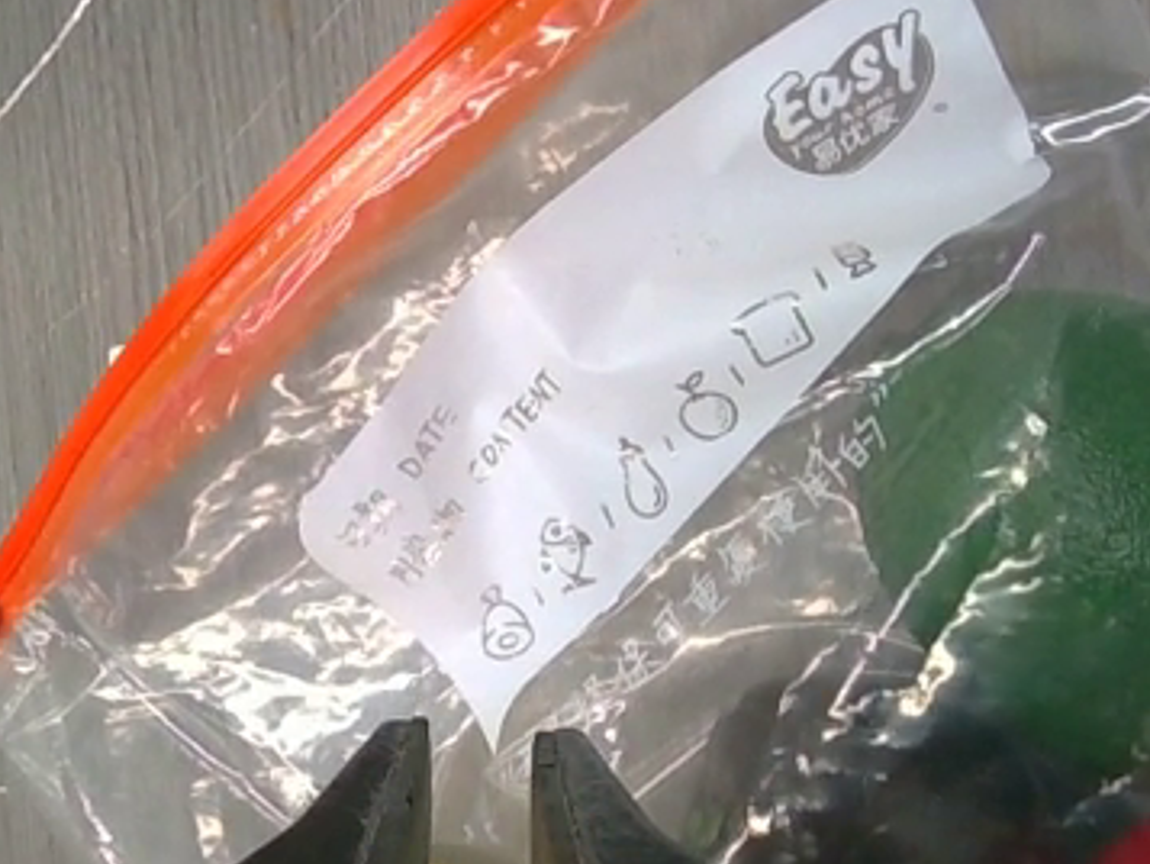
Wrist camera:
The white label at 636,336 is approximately two inches in width.
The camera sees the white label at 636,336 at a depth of eight inches.
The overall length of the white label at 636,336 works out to five inches.
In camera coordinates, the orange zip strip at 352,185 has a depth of seven inches.
